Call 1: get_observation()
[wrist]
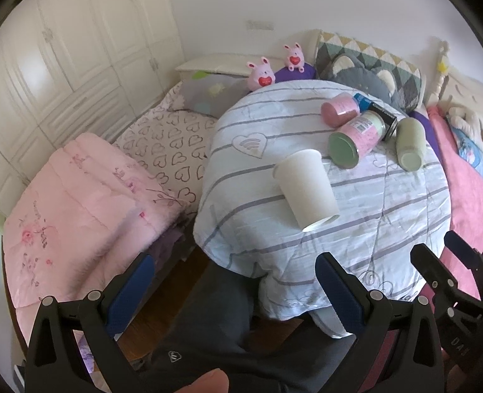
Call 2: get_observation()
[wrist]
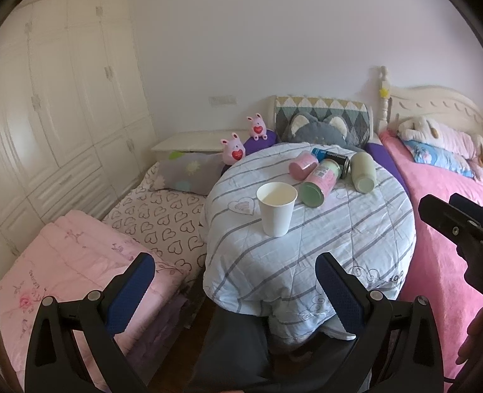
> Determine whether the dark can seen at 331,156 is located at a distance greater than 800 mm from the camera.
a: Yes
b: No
b
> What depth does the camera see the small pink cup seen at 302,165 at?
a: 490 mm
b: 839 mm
a
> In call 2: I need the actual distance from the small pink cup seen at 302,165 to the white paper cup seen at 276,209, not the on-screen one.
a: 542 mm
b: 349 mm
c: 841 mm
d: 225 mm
d
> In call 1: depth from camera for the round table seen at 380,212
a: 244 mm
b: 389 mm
a
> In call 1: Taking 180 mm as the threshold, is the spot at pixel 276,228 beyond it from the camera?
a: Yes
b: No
a
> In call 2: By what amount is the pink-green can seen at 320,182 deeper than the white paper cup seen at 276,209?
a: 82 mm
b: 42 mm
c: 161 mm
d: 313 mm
a
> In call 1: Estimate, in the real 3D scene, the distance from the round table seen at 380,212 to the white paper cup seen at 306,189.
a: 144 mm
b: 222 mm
a
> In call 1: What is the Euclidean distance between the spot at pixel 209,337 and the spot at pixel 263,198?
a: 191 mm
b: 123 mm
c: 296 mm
c
